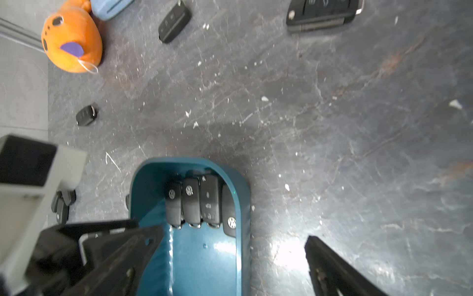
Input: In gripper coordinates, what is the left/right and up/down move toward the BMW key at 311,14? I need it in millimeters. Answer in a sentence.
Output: To center the BMW key at 311,14 on the tool axis, the gripper moves 85 mm to the right and 127 mm up.
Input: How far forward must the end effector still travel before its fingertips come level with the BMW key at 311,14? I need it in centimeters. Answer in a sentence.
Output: Along where the gripper points, the separation between its tips and the BMW key at 311,14 is 15 cm.
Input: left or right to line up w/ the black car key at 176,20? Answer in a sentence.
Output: To center on the black car key at 176,20, the arm must translate left.
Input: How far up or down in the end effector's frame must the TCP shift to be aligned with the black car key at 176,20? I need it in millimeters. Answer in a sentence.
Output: The TCP, moving up or down in gripper coordinates to center on the black car key at 176,20, needs to go 140 mm up.
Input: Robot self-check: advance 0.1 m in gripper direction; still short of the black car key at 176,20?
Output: yes
